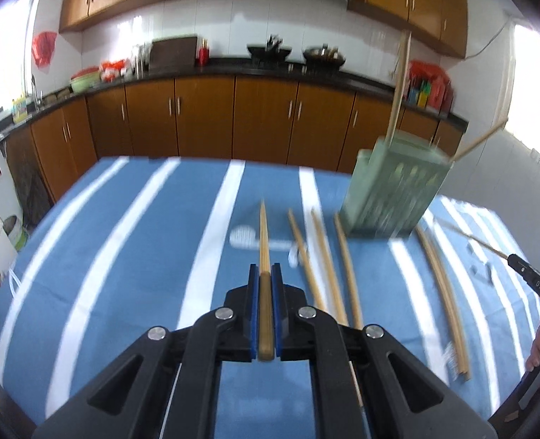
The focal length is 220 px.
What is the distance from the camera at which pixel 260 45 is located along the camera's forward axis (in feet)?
3.541

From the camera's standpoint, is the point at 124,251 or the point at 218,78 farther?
the point at 218,78

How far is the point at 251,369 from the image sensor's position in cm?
15.2

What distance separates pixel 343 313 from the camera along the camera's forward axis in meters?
0.197

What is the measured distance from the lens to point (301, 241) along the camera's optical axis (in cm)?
26.8

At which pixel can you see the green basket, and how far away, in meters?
[393, 195], 0.240 meters

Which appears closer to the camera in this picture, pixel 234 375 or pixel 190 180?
pixel 234 375

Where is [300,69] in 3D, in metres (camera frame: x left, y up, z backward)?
(-0.210, 0.995, -1.196)

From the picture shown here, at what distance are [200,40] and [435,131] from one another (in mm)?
2010

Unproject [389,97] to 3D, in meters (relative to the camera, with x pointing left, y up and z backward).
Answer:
(-0.802, 0.807, -1.131)

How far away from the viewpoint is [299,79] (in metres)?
1.088

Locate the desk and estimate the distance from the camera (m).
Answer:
(131, 242), 0.234 m

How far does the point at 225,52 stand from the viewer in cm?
134.2

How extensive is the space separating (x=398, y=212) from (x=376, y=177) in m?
0.079

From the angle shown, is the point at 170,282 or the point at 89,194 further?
the point at 89,194

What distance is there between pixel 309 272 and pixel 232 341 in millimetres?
180

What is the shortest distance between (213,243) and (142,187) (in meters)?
0.180

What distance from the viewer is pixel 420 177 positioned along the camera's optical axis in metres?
0.220

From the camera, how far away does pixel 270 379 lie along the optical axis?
0.146 meters
